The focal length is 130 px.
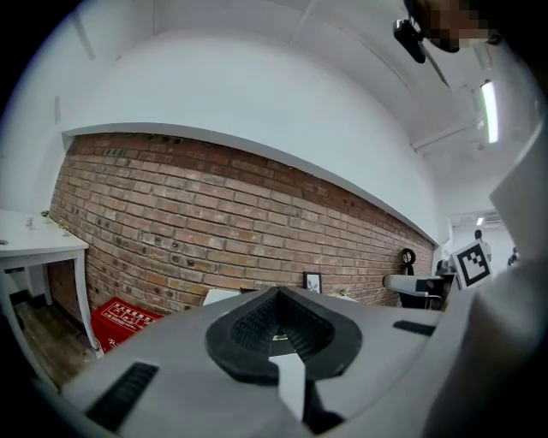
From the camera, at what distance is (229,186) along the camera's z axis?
60.2 cm

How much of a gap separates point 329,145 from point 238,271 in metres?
0.827

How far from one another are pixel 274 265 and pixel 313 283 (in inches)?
9.74

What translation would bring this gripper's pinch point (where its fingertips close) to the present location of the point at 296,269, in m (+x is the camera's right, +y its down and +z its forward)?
(0.107, 0.210, 0.553)

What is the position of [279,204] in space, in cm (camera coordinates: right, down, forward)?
(2.3, -8.5, 67.0)

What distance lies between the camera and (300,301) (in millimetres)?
81

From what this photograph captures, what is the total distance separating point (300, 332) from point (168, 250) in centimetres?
65.7

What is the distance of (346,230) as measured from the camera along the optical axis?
0.796 metres

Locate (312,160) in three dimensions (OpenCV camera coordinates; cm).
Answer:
(18.7, -29.9, 59.4)

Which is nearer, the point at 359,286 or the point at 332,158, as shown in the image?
the point at 332,158

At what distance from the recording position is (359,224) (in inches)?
33.19

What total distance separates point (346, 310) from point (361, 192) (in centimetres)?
89.4

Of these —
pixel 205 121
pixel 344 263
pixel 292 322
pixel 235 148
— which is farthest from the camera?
pixel 344 263

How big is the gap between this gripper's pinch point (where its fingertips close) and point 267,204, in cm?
55.8

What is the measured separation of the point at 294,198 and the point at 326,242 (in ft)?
1.073

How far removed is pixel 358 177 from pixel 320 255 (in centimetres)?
53.1

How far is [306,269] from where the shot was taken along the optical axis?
2.233ft

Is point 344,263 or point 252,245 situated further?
point 344,263

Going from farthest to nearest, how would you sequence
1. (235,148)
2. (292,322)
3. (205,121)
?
(235,148), (205,121), (292,322)

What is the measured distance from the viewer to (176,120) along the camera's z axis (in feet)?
1.340

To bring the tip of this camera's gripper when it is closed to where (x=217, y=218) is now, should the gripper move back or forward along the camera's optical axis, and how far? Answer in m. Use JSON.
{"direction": "forward", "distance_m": 0.461}

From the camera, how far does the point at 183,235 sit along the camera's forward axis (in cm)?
51.5

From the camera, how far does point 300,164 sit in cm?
62.2

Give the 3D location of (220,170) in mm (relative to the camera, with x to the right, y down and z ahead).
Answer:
(-274, -249, 594)

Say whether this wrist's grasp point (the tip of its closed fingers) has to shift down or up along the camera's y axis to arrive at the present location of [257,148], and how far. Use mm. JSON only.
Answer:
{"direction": "up", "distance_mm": 391}

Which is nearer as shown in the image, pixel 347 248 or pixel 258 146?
pixel 258 146

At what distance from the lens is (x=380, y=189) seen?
768 millimetres
